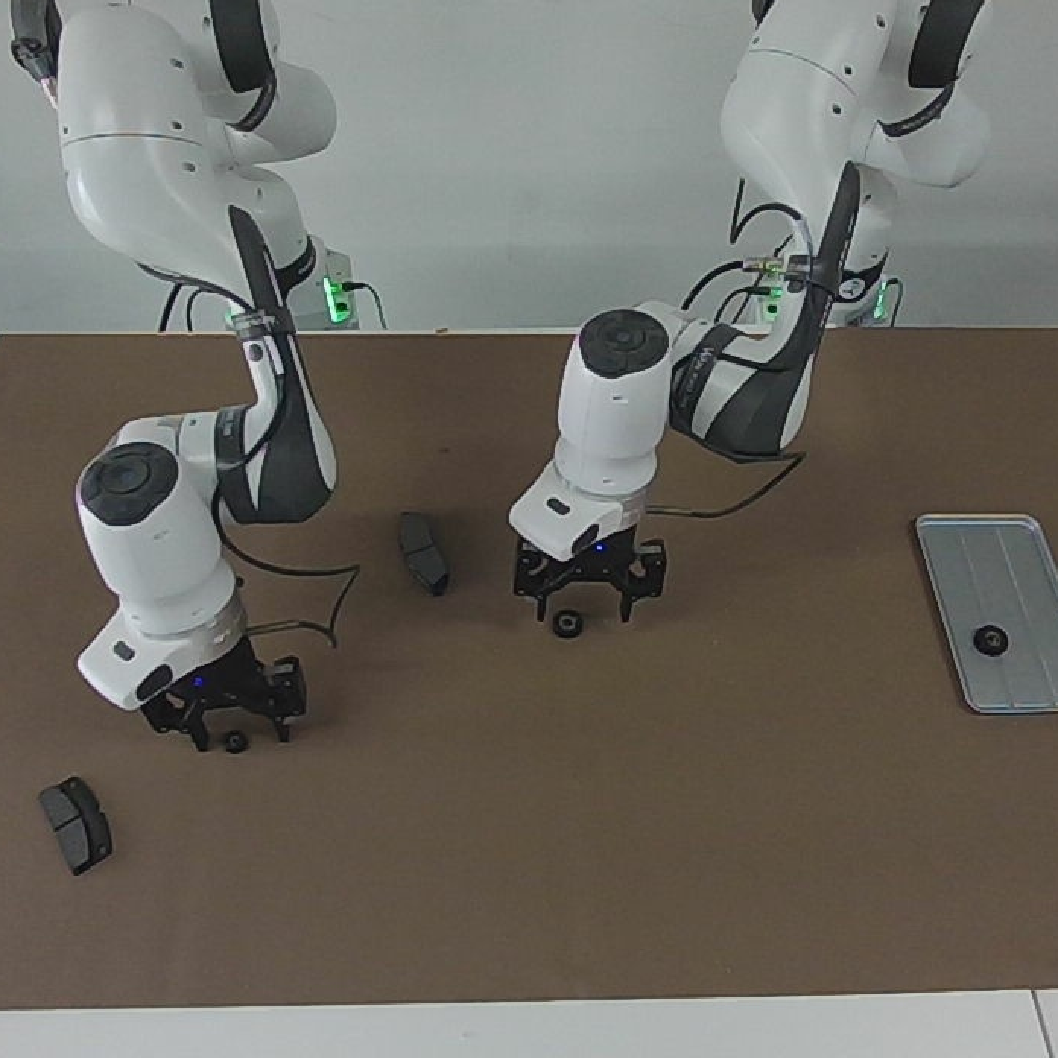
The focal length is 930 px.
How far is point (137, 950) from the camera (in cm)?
79.5
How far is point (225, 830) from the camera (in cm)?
85.7
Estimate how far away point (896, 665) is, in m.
0.968
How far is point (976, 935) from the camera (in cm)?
81.4
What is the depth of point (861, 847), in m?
0.859
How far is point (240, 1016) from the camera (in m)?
0.772
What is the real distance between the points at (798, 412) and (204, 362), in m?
0.800
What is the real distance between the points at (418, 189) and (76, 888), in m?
1.352
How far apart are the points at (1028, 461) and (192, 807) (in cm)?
100.4
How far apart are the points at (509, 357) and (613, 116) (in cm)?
70.9
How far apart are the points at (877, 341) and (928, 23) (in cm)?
49.1
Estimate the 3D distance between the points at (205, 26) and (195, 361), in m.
0.509
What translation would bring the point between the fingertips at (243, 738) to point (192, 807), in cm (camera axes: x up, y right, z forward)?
-5.5, -3.3, -4.2
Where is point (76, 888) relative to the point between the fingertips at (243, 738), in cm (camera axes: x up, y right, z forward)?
-11.2, -11.7, -8.7
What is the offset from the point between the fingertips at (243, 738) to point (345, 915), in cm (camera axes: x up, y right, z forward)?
-13.3, 12.1, -9.3
